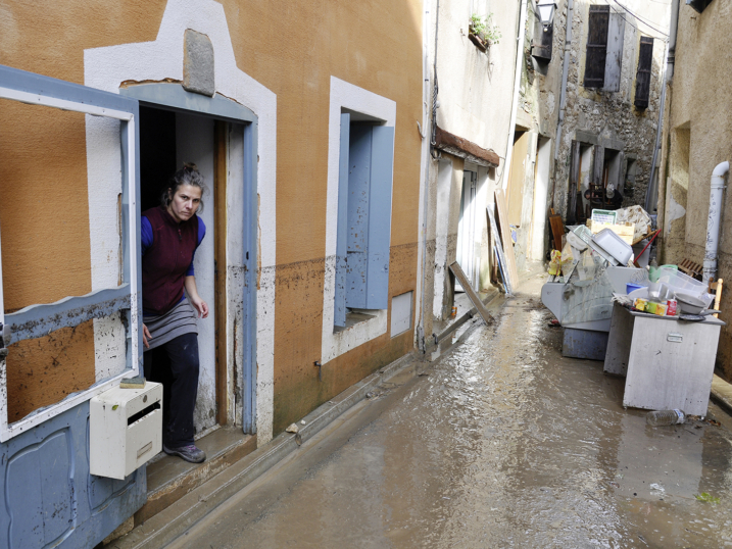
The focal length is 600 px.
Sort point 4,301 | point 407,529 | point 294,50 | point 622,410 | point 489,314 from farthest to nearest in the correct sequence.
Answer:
point 489,314
point 622,410
point 294,50
point 407,529
point 4,301

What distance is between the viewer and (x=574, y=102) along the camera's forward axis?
1553cm

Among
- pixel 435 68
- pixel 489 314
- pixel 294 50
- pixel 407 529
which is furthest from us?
pixel 489 314

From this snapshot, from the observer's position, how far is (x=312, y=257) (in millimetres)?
4699

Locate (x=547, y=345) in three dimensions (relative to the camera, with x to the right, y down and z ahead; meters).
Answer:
(2.35, 0.92, 7.80)

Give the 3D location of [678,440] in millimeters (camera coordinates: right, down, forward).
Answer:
(2505, 1331, 4825)

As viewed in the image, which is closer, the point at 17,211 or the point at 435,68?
the point at 17,211

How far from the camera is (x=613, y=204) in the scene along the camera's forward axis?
654 inches

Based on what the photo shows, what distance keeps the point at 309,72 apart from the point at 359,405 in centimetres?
283

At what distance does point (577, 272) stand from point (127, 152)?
5.88 meters

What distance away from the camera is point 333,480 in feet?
12.9

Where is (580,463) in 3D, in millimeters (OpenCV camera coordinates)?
(1522, 1345, 4278)

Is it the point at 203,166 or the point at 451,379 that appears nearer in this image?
the point at 203,166

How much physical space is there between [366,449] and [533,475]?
1.19m

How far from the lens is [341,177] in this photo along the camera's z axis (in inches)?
204

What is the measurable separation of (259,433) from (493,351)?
4.07 meters

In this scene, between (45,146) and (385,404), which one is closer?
(45,146)

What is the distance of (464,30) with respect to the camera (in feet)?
26.1

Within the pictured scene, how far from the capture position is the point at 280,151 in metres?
4.12

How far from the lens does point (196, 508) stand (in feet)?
11.0

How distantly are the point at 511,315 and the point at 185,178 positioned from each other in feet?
23.7

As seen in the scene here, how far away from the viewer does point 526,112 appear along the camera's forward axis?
1290 centimetres

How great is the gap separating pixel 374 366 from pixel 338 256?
1396 millimetres
